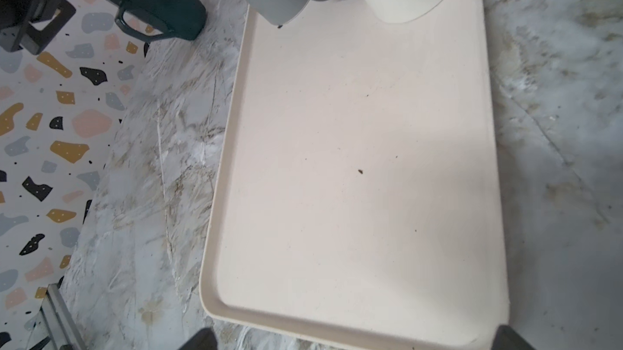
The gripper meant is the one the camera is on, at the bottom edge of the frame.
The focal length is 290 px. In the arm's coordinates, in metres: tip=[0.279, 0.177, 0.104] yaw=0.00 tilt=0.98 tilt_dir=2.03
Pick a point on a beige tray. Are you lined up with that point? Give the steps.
Beige tray: pixel (350, 188)
Going straight down, the gripper lands at: (444, 325)
Gap right in the image ≈ -0.062 m
Gap up in the image ≈ 0.087 m
Image right, in the arm's axes = (cos(yaw), sin(yaw)) = (cos(0.00), sin(0.00)) = (1.000, 0.000)
Image up, in the arm's axes = (-sin(yaw), cos(yaw)) = (0.000, 1.000)
Move = gap right × image right + gap up × image up = -0.062 × (1.000, 0.000) + 0.087 × (0.000, 1.000) = (-0.062, 0.087) m
Target = tip + move = (0.279, 0.177) + (-0.062, 0.087) = (0.217, 0.264) m
Distance to move = √((-0.062)² + 0.087²) = 0.107 m
Lined up (within 0.02 m)? 0.107 ≥ 0.02, so no
